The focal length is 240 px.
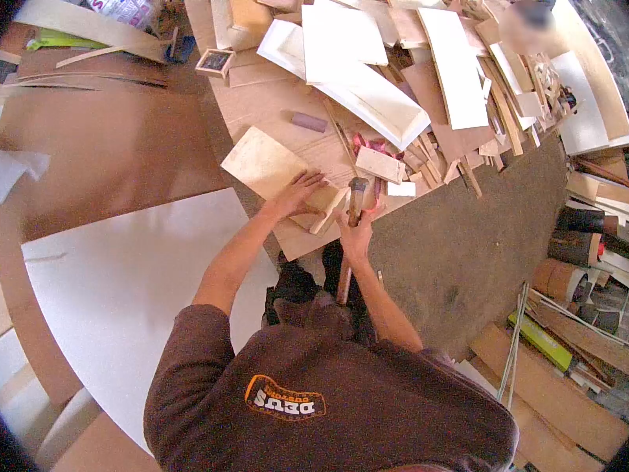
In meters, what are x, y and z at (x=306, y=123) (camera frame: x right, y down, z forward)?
(-0.025, -0.331, 0.659)

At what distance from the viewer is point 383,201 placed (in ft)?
2.301

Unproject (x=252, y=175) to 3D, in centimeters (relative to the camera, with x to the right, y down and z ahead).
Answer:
(-17.0, -16.3, 63.1)

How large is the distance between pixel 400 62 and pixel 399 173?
37.3 centimetres

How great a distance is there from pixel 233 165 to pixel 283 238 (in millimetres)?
254

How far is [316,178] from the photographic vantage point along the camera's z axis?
64.3 cm

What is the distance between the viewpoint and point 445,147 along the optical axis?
68.6 cm

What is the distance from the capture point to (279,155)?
634mm

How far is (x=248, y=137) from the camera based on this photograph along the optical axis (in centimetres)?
62.4

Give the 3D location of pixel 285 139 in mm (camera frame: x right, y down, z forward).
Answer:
(-85, -280, 663)

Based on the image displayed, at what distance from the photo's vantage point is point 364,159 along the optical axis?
675mm

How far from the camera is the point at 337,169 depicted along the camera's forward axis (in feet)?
2.242

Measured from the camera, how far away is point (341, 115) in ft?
2.173

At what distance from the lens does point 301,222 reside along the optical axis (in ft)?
2.235
